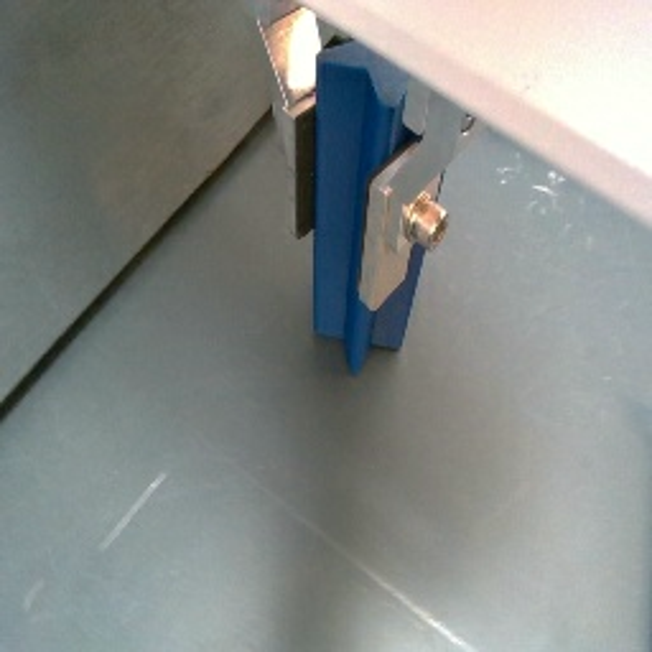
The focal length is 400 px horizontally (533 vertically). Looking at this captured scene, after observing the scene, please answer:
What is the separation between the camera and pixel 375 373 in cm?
18.5

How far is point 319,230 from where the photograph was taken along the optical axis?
15.3 centimetres

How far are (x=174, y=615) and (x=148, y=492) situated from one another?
3.6 cm

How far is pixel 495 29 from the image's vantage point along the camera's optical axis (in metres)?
0.066

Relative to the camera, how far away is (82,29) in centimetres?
18.9

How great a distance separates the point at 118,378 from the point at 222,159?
11.7cm

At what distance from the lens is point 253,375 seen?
18.2cm

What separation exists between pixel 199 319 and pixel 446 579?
13.7 cm

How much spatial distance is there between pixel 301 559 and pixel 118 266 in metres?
0.137

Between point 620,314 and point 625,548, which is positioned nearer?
point 625,548

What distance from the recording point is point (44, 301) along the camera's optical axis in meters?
0.175

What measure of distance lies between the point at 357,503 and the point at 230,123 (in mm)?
184

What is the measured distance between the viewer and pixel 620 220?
239mm

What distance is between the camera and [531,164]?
26.1 centimetres

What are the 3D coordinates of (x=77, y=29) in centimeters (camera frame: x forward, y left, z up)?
(18.7, 11.4, 10.7)

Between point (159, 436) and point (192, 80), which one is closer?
point (159, 436)

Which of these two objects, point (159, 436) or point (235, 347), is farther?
point (235, 347)

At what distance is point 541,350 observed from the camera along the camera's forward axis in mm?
195

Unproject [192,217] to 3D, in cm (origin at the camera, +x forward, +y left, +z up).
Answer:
(22.6, 7.2, 4.7)

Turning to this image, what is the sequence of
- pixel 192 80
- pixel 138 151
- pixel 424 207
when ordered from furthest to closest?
pixel 192 80 > pixel 138 151 > pixel 424 207

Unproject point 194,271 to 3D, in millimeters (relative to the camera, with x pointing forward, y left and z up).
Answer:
(209, 65, 23)

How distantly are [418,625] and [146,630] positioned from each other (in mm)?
95

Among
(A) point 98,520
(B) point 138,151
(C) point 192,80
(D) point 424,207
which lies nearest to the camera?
(D) point 424,207
